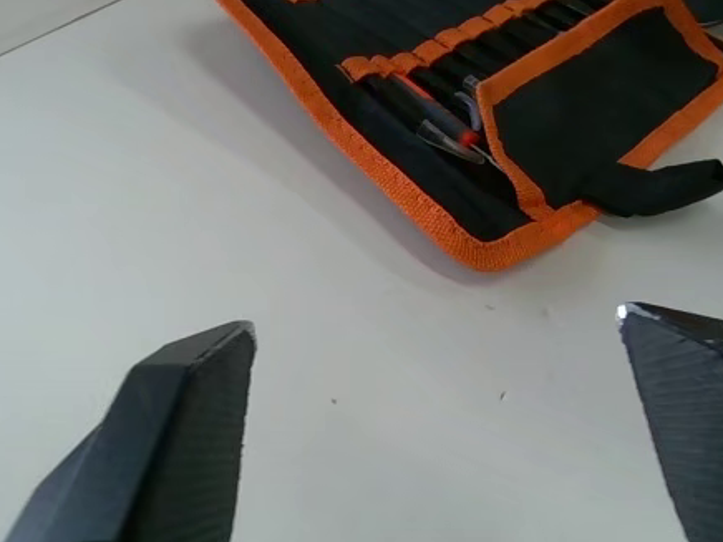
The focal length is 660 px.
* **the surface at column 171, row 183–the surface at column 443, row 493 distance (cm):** 13
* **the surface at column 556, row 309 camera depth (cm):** 20
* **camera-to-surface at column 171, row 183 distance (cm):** 21
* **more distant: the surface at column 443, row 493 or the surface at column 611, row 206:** surface at column 611, row 206
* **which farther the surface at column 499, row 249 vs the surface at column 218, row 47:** surface at column 218, row 47
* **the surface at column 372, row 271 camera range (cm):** 20
